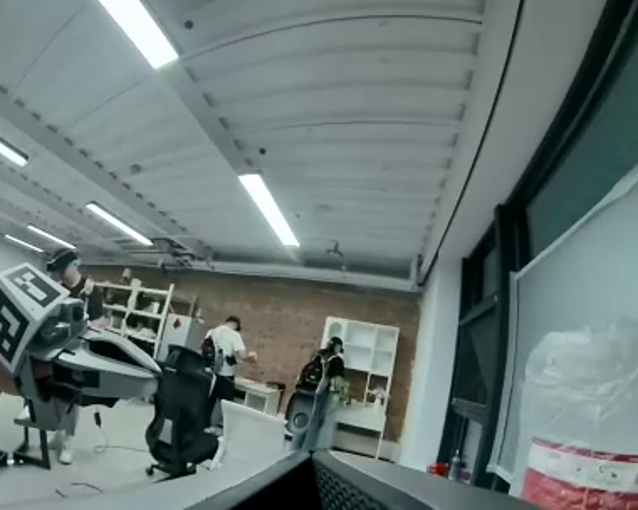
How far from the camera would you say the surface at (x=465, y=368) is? It's roughly 200 cm from the lens.
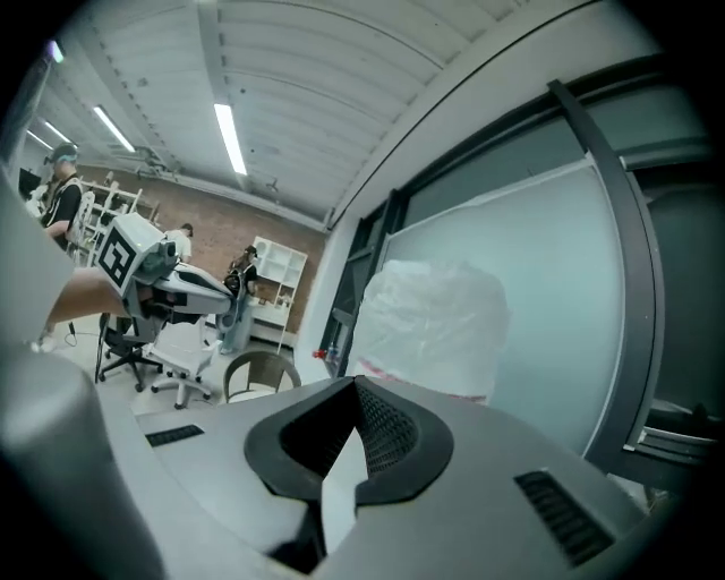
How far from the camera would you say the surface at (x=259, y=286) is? It's roughly 301 cm from the lens.
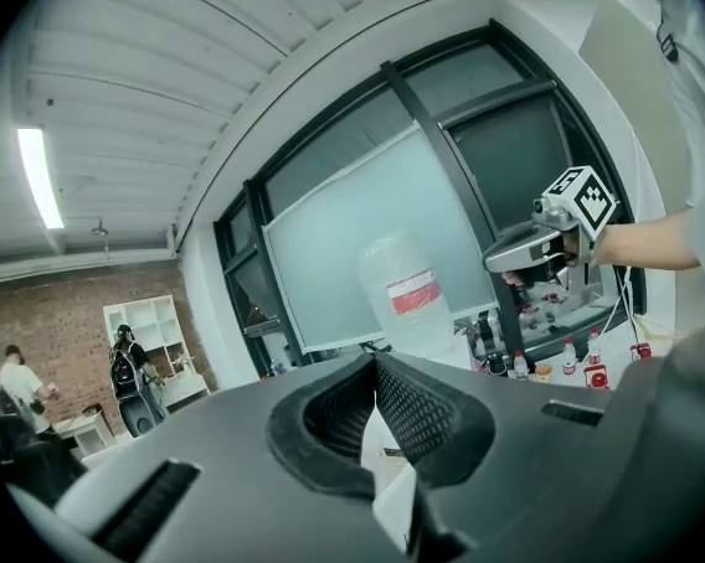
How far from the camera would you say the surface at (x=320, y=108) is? It's roughly 118 cm from the lens.
